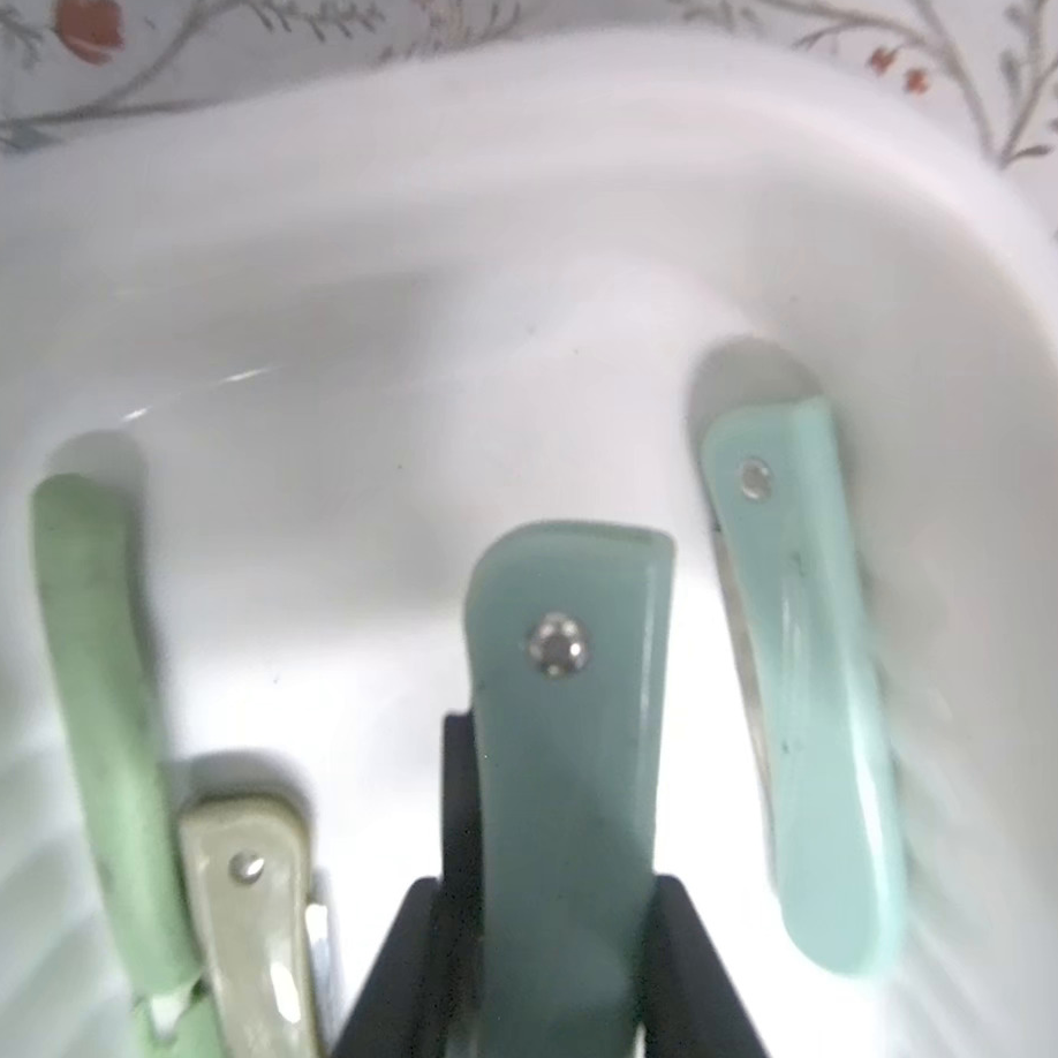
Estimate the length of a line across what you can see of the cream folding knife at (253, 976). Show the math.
Physical size ≈ 1.9 cm
Edges: (210, 984), (313, 966)
Size in the image = sqrt((313 - 210)^2 + (984 - 966)^2) = 105 px
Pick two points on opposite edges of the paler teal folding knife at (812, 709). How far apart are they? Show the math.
Physical size ≈ 10.2 cm
Edges: (760, 402), (857, 976)
Size in the image = sqrt((857 - 760)^2 + (976 - 402)^2) = 582 px
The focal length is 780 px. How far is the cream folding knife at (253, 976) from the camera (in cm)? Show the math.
Distance = focal length * physical size / size in the image = 780 * 1.9 / 105 = 14.1 cm
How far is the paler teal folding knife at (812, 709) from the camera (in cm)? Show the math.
Distance = focal length * physical size / size in the image = 780 * 10.2 / 582 = 13.7 cm
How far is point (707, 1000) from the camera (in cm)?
7.3
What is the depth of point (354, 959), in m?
0.152
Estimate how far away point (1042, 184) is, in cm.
13.5
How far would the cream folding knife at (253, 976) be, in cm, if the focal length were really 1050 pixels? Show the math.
Distance = focal length * physical size / size in the image = 1050 * 1.9 / 105 = 19.0 cm
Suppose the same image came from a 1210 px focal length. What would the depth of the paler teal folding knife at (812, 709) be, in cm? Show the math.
Distance = focal length * physical size / size in the image = 1210 * 10.2 / 582 = 21.2 cm
